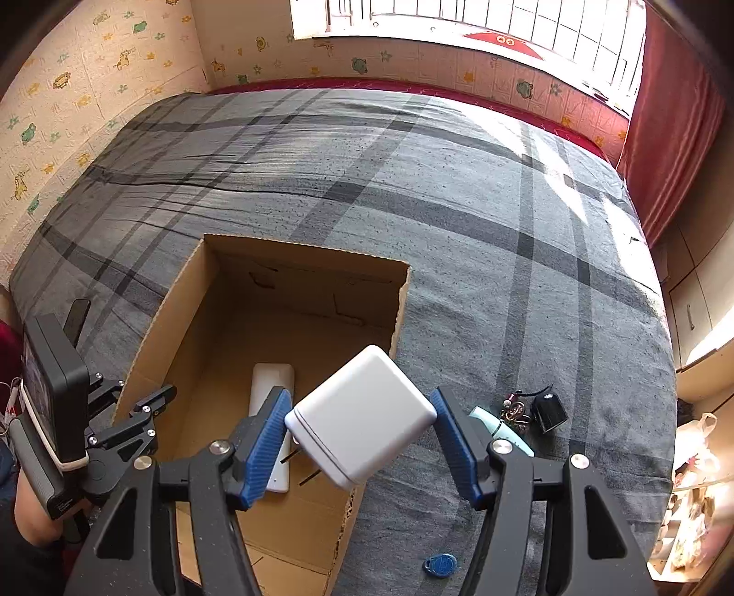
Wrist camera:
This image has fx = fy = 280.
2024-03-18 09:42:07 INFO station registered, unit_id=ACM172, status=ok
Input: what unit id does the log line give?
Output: ACM172
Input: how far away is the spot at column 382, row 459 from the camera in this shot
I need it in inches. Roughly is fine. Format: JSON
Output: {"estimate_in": 4}
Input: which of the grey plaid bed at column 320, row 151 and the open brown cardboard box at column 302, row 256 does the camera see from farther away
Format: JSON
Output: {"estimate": "grey plaid bed"}
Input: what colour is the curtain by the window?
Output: the curtain is a pinkish red.
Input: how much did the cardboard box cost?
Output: i can't tell what it cost from a photo.
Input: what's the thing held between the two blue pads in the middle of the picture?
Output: it's a white, blocky plug-in adapter with metal prongs.
